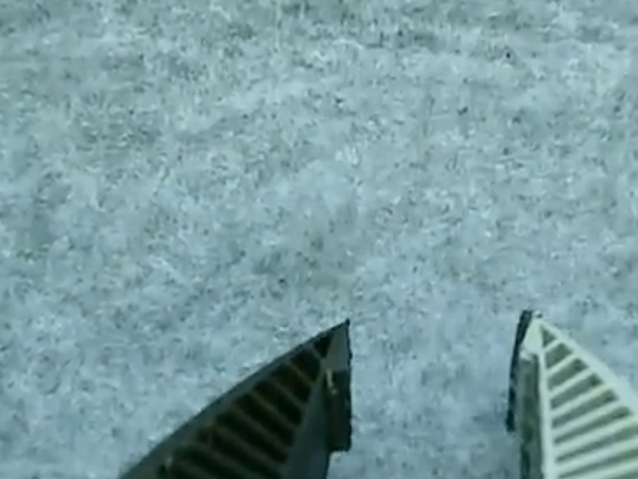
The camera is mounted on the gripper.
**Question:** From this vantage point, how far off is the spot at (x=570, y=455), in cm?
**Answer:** 9.4 cm.

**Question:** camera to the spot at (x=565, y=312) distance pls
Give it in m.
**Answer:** 0.133 m.

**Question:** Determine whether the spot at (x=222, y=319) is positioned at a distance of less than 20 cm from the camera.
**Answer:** Yes.

